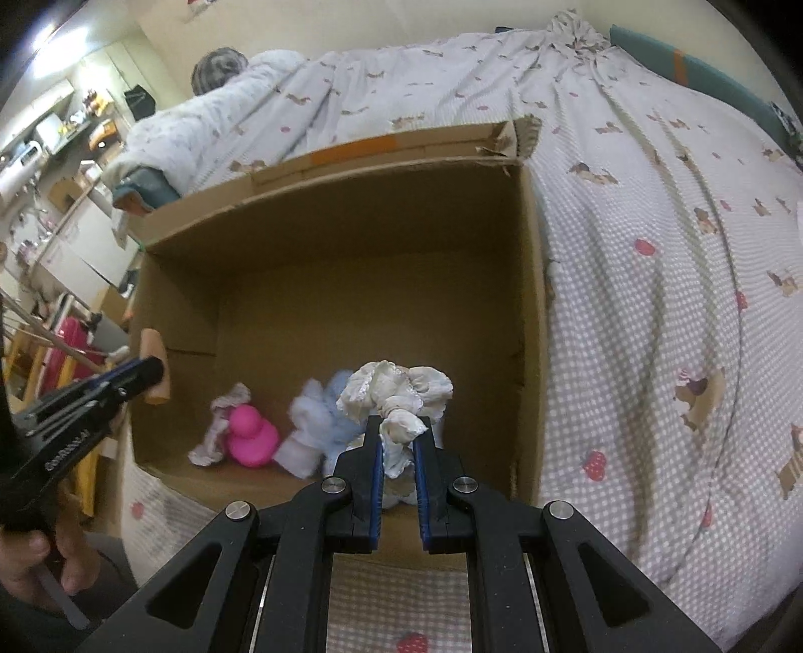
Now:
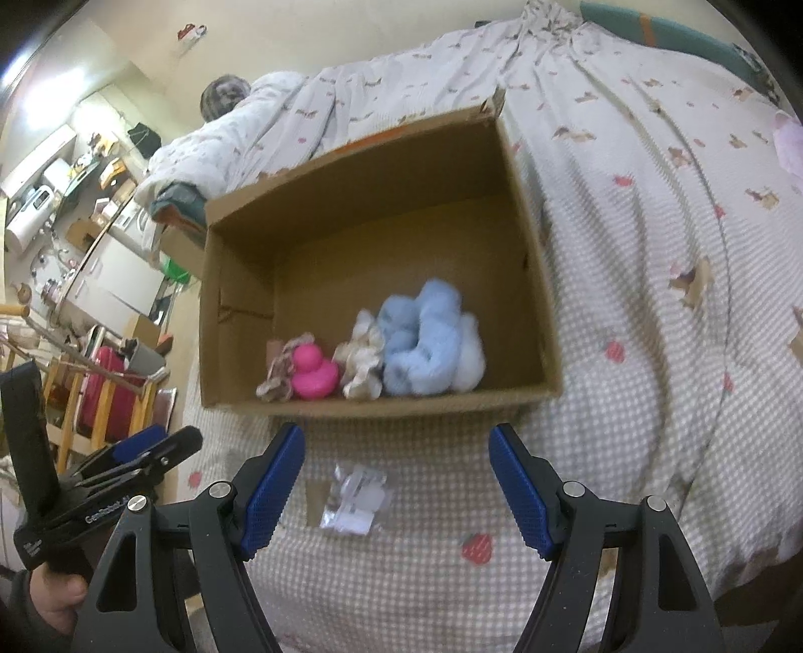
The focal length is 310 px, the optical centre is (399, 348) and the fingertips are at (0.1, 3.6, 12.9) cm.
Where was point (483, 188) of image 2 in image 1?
[482, 240]
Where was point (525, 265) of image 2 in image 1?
[517, 356]
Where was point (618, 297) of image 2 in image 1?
[613, 398]
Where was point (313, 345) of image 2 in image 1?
[251, 407]
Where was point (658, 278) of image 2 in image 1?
[665, 388]
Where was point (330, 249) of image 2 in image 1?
[284, 285]
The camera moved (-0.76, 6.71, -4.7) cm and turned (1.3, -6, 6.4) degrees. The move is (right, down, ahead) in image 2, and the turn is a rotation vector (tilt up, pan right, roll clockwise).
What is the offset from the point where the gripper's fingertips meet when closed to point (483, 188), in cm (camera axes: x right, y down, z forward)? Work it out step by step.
Match in image 1: (482, 240)
Lens distortion: too large to triangulate
Estimated depth ≈ 24.4 cm
Right of the camera ≈ 7.5 cm
Down from the camera ≈ -14.4 cm
From the fingertips = (right, down, depth) - fingertips = (7.5, -14.4, 24.4) - (0.1, 3.6, 12.9) = (7.4, -18.0, 11.5) cm
Between the fingers? no
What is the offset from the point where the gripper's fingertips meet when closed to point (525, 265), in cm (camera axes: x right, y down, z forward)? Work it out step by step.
Match in image 1: (517, 356)
Lens distortion: too large to triangulate
Estimated depth ≈ 23.8 cm
Right of the camera ≈ 10.6 cm
Down from the camera ≈ -7.0 cm
From the fingertips = (right, down, depth) - fingertips = (10.6, -7.0, 23.8) - (0.1, 3.6, 12.9) = (10.5, -10.6, 10.9) cm
Between the fingers? no
